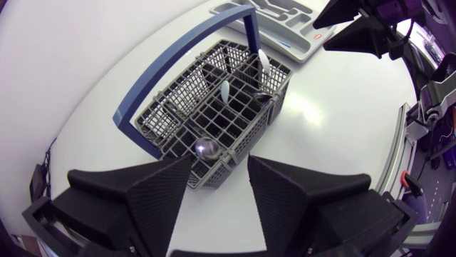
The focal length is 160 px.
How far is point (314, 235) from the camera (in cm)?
3.5
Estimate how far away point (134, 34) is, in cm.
52.6
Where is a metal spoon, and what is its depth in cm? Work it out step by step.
Position in the image: (208, 150)
Edge pixels: (202, 138), (213, 159)
Apparent size = sqrt((213 - 202)^2 + (159 - 138)^2) = 24 px
Actual size: about 2.7 cm
Distance = focal length * actual size / apparent size = 160 * 2.7 / 24 = 18.0 cm
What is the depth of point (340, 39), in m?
0.139
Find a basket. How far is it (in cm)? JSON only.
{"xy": [222, 121], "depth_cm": 21.9}
